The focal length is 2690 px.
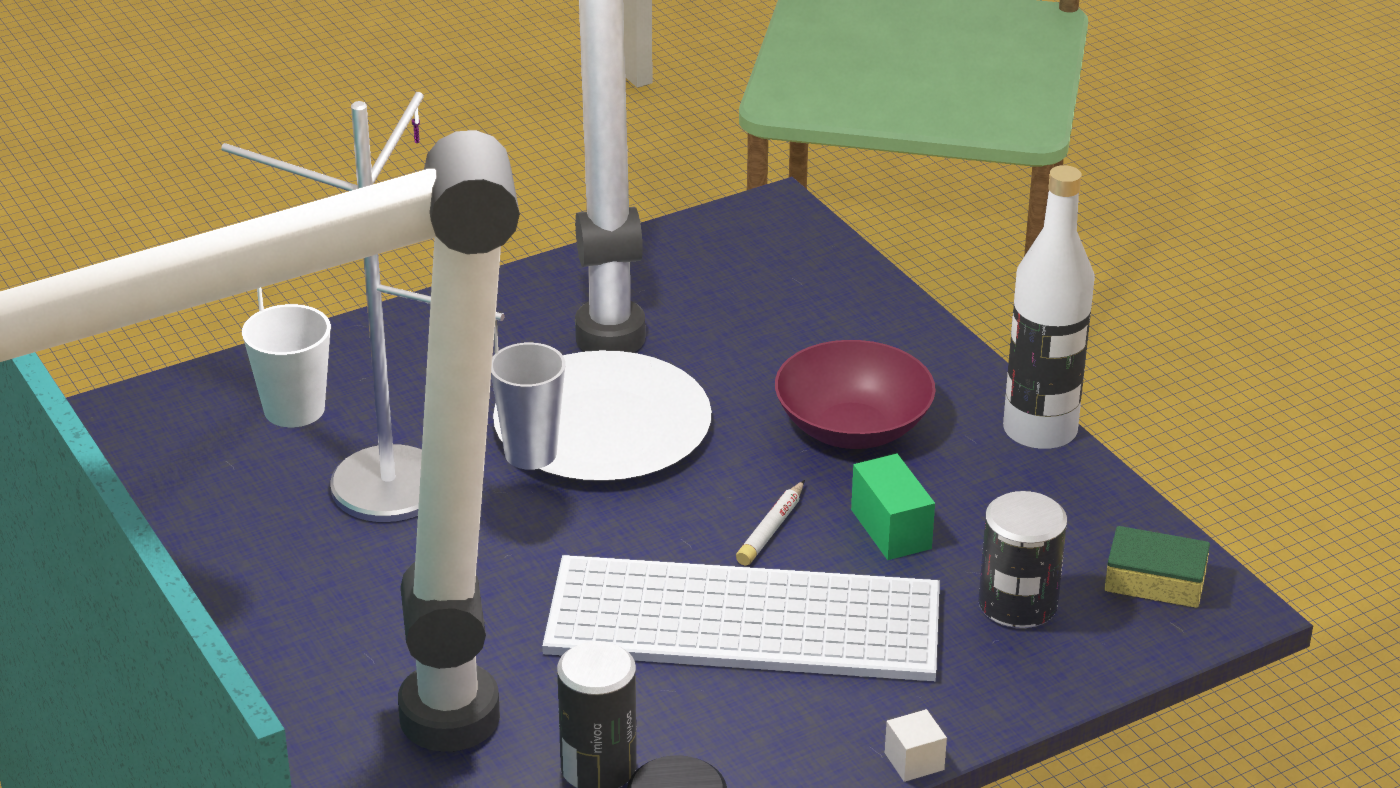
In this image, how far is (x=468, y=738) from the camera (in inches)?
92.48

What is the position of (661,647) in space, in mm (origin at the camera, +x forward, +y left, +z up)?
(2449, 35, -231)

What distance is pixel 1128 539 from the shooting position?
254.2cm

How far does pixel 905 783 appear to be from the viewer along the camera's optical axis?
232.8 cm

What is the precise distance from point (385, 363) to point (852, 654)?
0.53 metres

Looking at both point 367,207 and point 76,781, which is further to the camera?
point 76,781

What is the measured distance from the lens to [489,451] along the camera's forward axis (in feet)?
8.89

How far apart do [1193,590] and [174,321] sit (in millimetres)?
1948

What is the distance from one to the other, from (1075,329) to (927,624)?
1.176 feet

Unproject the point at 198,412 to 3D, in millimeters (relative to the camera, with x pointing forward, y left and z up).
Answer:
(2759, 514, -19)

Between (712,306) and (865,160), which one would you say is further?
(865,160)

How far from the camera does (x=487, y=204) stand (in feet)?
6.69

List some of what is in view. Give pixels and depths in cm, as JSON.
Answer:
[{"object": "bottle", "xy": [1050, 325], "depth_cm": 262.9}, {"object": "can", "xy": [597, 715], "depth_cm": 225.9}]

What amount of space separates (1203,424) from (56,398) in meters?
2.02

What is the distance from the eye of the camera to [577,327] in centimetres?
283.9

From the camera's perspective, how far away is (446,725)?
2336mm

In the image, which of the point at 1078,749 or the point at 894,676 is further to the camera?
the point at 1078,749

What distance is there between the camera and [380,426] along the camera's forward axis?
102.61 inches
